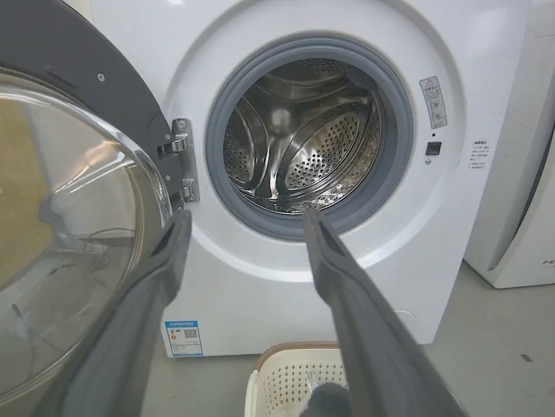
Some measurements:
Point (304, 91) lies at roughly 30.1 inches from the camera.
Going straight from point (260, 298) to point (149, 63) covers 17.6 inches.
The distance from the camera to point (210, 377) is 24.0 inches.
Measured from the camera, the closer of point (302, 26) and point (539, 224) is point (302, 26).
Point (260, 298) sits 22.1 inches from the camera.
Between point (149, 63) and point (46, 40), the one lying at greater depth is point (149, 63).
